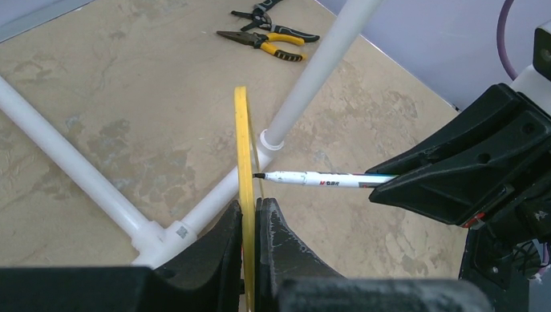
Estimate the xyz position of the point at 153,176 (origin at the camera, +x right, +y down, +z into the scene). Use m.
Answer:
(-0.150, 0.025, 0.422)

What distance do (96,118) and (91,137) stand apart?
29 mm

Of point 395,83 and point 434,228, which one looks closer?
point 434,228

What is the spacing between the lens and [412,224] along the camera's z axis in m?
0.541

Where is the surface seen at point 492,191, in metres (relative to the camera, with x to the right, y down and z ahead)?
(0.160, 0.026, 0.252)

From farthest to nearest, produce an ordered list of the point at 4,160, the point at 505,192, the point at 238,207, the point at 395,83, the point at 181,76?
the point at 395,83 > the point at 181,76 > the point at 4,160 > the point at 505,192 > the point at 238,207

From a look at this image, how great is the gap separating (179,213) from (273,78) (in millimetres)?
282

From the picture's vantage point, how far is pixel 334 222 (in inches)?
19.24

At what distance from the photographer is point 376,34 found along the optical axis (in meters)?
0.784

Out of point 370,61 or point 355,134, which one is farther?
point 370,61

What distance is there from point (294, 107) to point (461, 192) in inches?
7.64

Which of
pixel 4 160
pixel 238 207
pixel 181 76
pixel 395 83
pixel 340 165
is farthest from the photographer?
pixel 395 83

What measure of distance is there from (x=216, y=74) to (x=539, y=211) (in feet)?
1.718

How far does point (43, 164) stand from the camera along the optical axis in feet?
1.245

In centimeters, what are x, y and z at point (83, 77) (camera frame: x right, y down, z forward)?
(-25.4, -10.4, 44.8)

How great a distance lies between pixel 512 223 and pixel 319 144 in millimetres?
335

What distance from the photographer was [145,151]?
433mm

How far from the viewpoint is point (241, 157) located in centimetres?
15.2

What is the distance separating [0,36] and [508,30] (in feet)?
2.735

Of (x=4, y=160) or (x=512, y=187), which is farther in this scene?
(x=4, y=160)

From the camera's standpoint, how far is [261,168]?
0.465 meters

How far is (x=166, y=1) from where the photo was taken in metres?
0.570

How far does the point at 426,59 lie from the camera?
0.761 m
